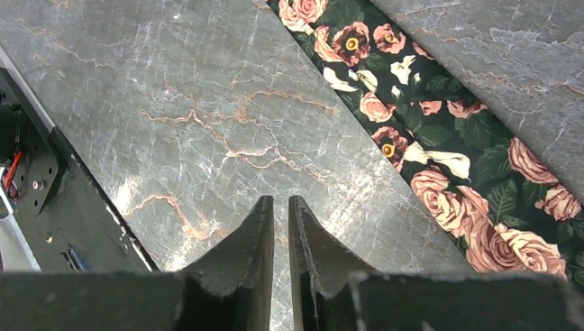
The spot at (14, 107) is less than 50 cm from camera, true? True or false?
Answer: true
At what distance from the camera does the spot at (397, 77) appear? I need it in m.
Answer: 0.193 m
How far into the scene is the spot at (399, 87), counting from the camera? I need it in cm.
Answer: 19.3 cm
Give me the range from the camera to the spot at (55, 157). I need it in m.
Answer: 0.364 m
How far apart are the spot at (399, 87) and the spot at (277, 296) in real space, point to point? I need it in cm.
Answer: 13.9 cm
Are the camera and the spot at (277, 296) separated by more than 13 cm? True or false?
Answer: true
